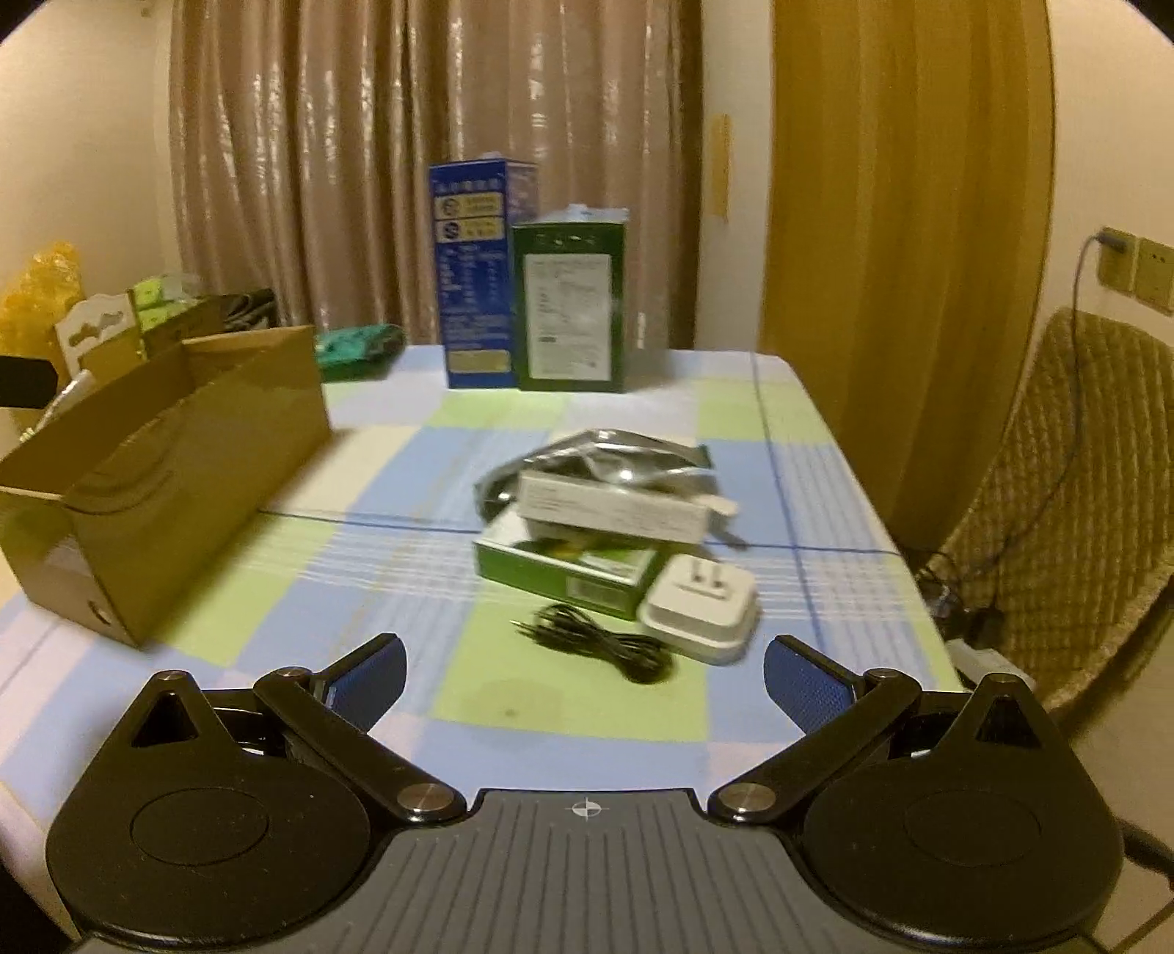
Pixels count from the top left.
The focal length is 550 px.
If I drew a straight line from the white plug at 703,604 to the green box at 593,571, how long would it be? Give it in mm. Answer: About 70mm
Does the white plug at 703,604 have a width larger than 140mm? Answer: No
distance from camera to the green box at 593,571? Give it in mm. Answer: About 331mm
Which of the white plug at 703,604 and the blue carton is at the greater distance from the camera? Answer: The blue carton
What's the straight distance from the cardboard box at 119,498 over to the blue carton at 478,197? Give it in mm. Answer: About 461mm
